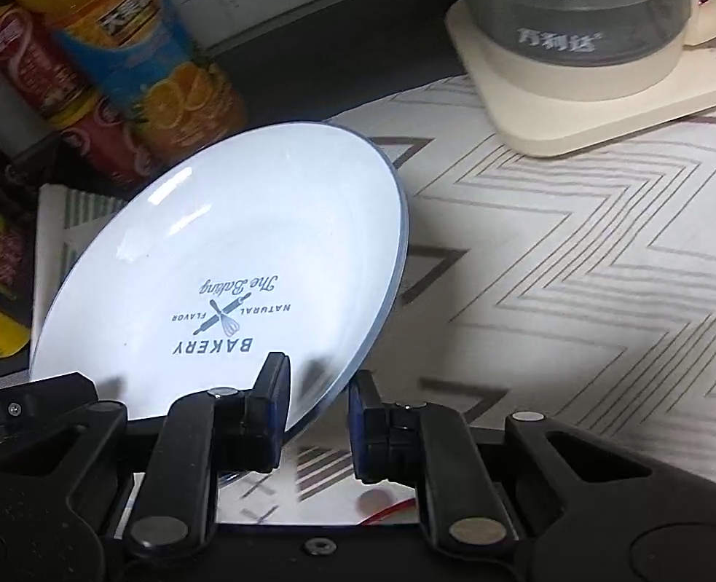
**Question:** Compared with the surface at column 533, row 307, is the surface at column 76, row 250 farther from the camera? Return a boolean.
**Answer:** True

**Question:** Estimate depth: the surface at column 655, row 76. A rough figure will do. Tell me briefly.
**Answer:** Close to 269 millimetres.

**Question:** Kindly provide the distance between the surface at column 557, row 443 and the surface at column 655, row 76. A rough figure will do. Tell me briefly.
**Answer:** 277 millimetres or so.

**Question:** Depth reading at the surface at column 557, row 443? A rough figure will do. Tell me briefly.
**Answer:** Depth: 84 millimetres.

